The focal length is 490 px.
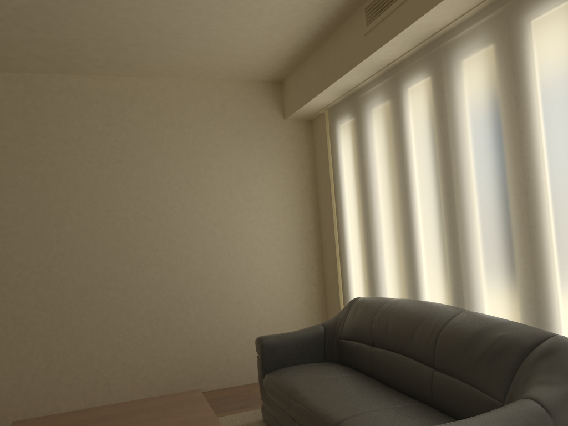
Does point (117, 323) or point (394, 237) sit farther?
point (117, 323)

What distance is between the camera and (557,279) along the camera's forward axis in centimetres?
240

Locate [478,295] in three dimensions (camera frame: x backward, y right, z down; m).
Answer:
(-2.92, 1.16, 0.49)

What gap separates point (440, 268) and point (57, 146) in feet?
11.1

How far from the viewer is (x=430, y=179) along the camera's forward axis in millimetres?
3296

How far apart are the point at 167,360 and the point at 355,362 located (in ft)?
6.30

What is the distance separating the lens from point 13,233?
420 centimetres

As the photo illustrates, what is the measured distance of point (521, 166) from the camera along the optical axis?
2567mm

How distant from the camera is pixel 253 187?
194 inches

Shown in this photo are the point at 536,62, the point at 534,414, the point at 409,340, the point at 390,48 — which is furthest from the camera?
the point at 390,48

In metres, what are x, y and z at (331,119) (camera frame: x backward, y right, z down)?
(-4.69, 0.45, -0.89)

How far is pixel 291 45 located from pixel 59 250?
2.68m

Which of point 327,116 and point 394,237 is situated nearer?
point 394,237

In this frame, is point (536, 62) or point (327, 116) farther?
point (327, 116)

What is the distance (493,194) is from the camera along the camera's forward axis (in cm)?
277

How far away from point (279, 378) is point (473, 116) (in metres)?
2.10

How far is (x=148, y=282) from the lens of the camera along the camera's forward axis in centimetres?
454

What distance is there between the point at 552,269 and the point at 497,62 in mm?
1141

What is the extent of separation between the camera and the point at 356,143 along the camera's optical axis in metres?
4.25

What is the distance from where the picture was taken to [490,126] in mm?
2757

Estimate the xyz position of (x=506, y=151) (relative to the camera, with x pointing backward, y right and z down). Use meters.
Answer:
(-2.66, 1.20, -0.33)

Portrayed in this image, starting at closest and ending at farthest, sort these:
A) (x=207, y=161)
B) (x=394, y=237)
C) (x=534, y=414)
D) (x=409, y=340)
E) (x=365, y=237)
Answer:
(x=534, y=414) → (x=409, y=340) → (x=394, y=237) → (x=365, y=237) → (x=207, y=161)

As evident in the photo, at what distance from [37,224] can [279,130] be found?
2.43m
